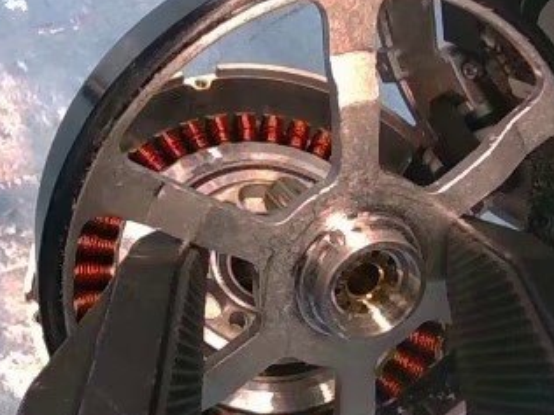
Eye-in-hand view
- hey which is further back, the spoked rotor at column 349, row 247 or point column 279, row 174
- Point column 279, row 174
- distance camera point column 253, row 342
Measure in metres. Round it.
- 0.09m
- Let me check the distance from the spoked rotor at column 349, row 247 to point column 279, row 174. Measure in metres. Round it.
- 0.04m
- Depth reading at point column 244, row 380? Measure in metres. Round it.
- 0.10m
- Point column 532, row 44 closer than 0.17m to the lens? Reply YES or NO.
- YES
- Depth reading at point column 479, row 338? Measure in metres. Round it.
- 0.09m
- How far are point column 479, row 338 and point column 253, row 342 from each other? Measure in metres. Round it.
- 0.03m
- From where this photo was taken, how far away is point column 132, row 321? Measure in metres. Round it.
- 0.07m
